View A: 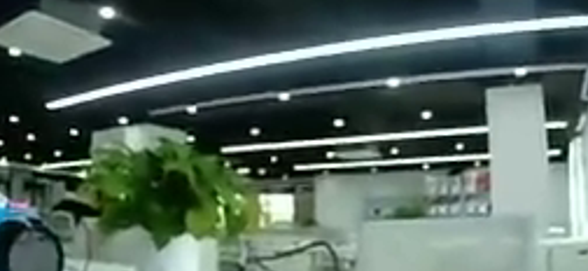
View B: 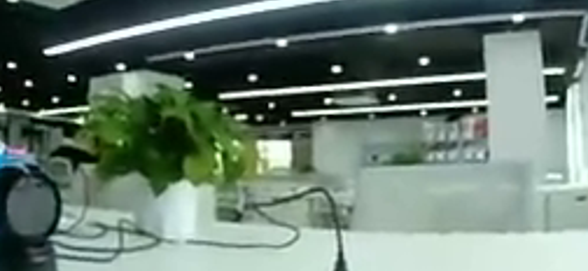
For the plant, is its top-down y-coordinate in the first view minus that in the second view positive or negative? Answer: Positive
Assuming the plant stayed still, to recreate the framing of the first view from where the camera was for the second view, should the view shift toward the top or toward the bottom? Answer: Toward the top
